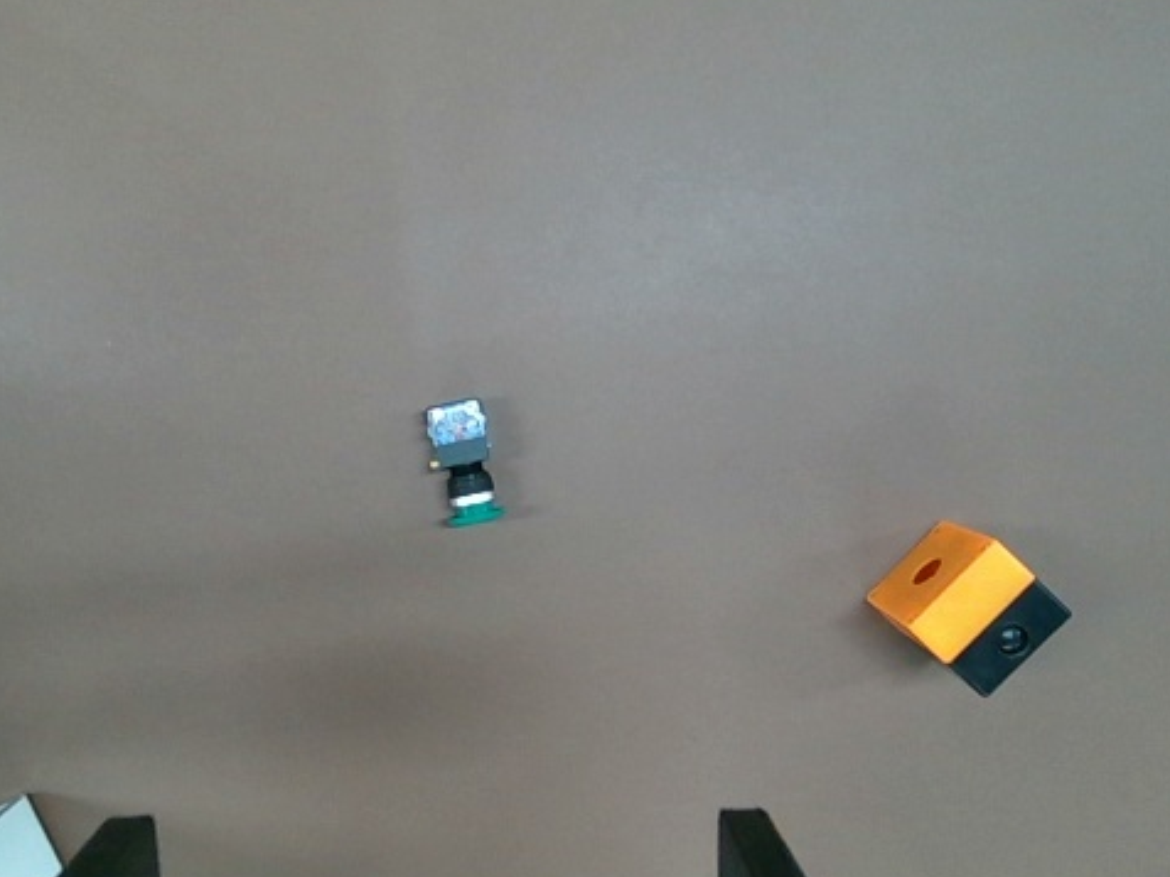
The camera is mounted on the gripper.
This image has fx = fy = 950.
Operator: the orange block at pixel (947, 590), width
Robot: Approximately 74 millimeters.
